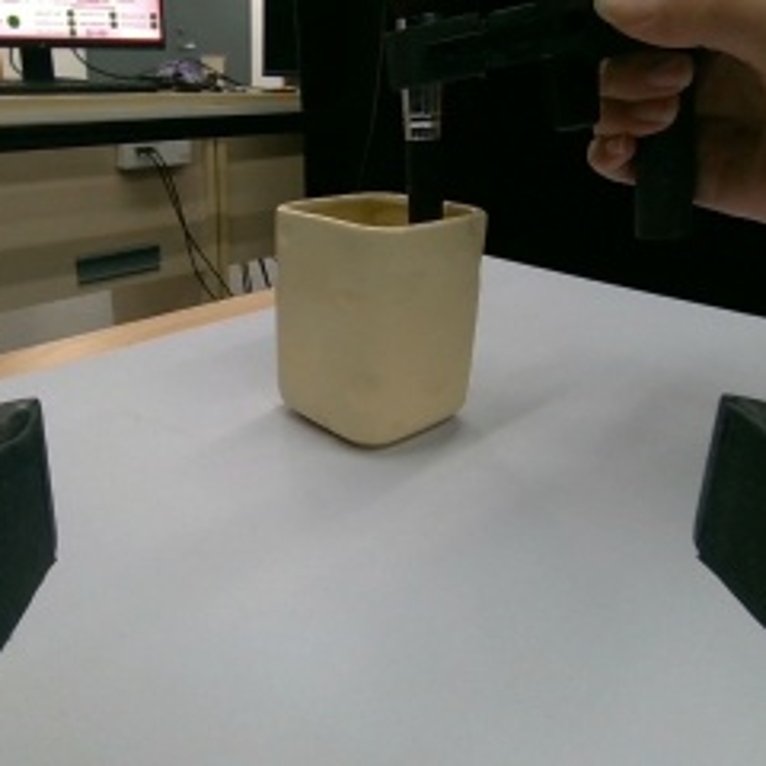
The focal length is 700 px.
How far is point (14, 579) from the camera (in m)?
0.086
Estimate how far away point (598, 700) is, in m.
0.204
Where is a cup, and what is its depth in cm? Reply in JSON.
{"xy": [378, 276], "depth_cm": 29.9}
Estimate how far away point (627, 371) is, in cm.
43.5
